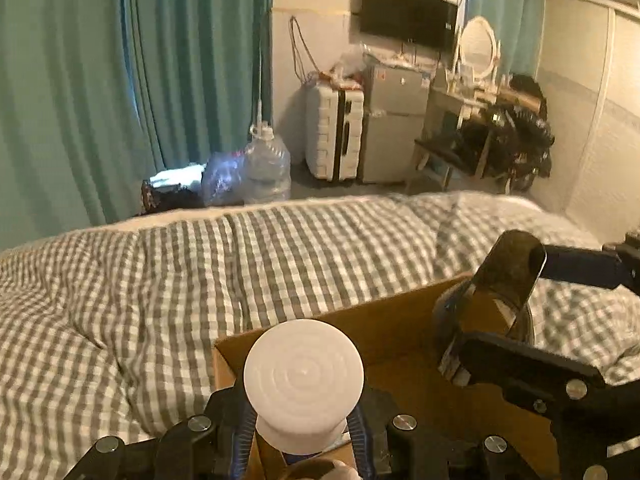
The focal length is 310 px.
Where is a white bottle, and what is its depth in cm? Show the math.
Pixel: (304, 375)
Endpoints: (248, 398), (364, 374)
Size in the image = sqrt((364 - 248)**2 + (398 - 374)**2) = 118 px
Actual size ~ 3.6 cm
Distance = focal length * actual size / size in the image = 310 * 3.6 / 118 = 9.5 cm
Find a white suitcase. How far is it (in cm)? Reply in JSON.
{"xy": [334, 134], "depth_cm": 161.6}
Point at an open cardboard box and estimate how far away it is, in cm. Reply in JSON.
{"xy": [412, 345], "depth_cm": 28.8}
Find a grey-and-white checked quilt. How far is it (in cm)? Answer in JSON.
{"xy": [110, 305], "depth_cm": 33.9}
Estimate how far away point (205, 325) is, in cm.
31.4
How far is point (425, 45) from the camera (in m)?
1.53
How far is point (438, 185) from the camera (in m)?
1.74
